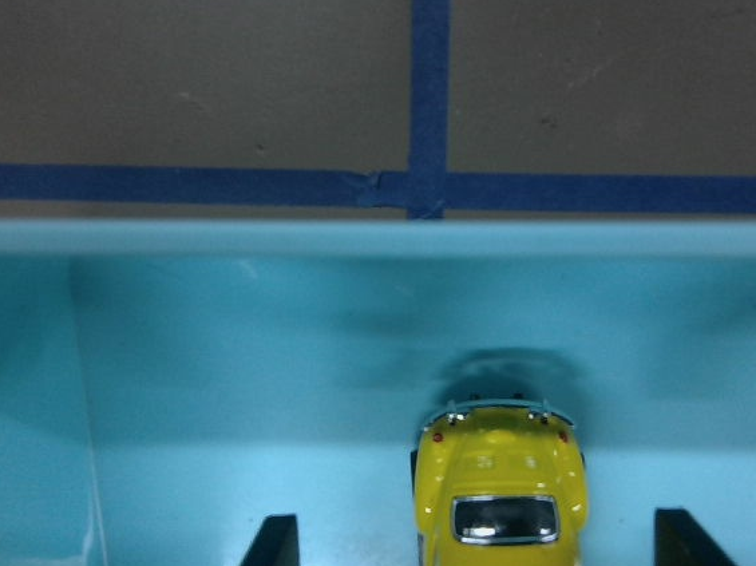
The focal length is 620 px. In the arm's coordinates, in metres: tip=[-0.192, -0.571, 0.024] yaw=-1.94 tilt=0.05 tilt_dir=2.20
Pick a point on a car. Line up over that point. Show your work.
Car: at (497, 464)
Where the gripper would land: (472, 529)
Error right in the picture ≈ 0.006 m
Error up in the picture ≈ 0.018 m
Picture right, in the arm's axes = (cos(yaw), sin(yaw)) = (cos(-1.94), sin(-1.94)) = (-0.361, -0.933)
Picture up, in the arm's axes = (-sin(yaw), cos(yaw)) = (0.933, -0.361)
Move = error right × picture right + error up × picture up = 0.006 × (-0.361, -0.933) + 0.018 × (0.933, -0.361) = (0.015, -0.012) m
Goal = tip + move = (-0.192, -0.571) + (0.015, -0.012) = (-0.177, -0.583) m
Length of the move = √(0.015² + (-0.012)²) = 0.019 m
Lined up before the move (within 0.02 m)? 0.019 < 0.02, so yes
